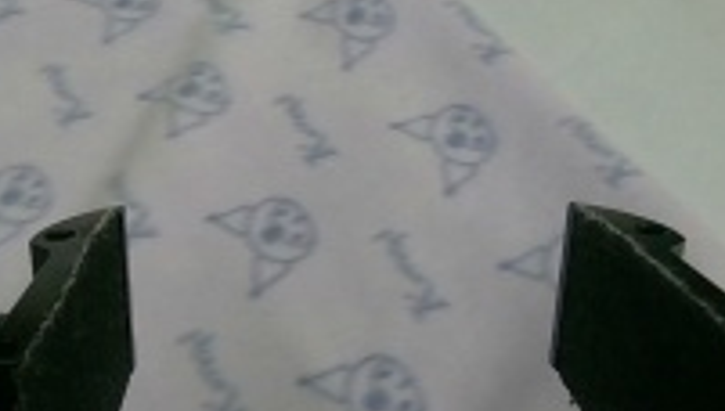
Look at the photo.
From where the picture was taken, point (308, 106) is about 23.4 centimetres away.
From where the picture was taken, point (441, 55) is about 24.6 centimetres away.
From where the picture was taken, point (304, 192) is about 21.6 centimetres away.
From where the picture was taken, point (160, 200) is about 21.0 centimetres away.
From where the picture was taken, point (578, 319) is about 10.9 centimetres away.
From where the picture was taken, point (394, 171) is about 22.4 centimetres away.
